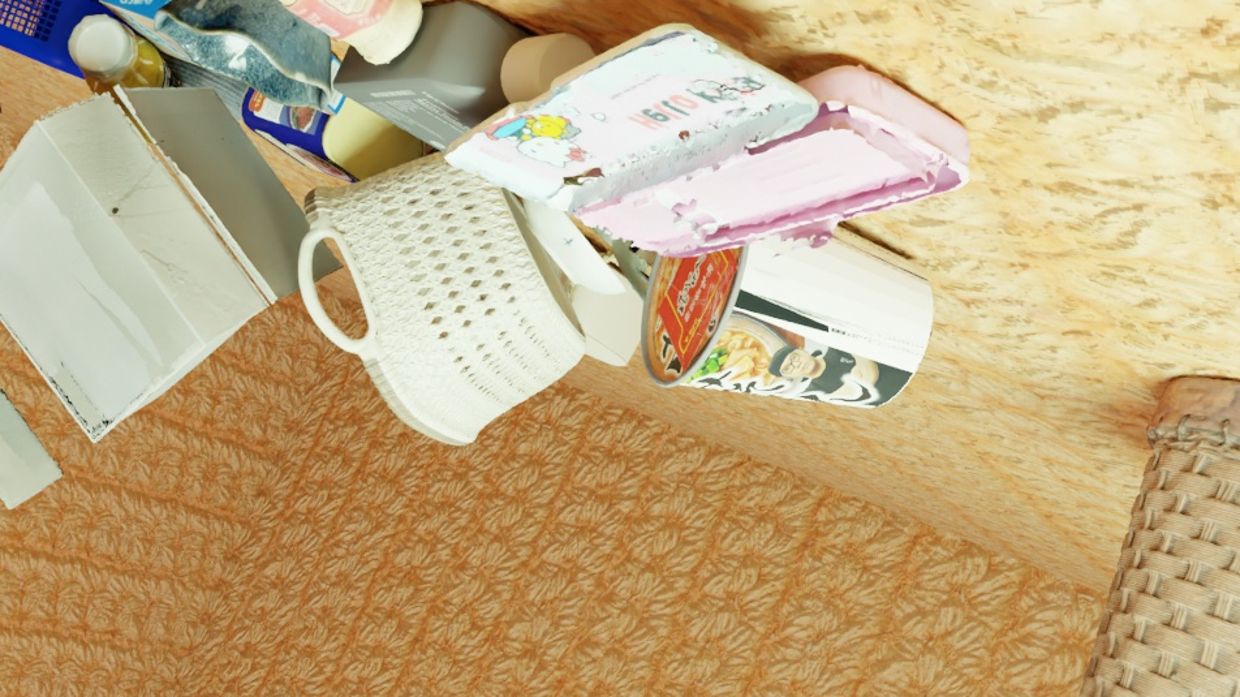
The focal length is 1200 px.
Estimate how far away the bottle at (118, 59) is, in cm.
85.1
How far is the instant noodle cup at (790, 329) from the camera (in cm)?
66.0
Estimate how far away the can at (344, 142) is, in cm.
88.5
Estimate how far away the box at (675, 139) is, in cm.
51.9
